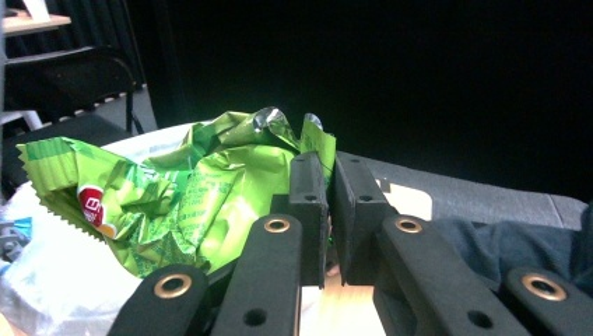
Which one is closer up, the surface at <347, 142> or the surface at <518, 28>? The surface at <518, 28>.
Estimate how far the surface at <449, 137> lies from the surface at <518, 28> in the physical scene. 0.45 m.
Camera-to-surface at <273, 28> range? 1.25 m.
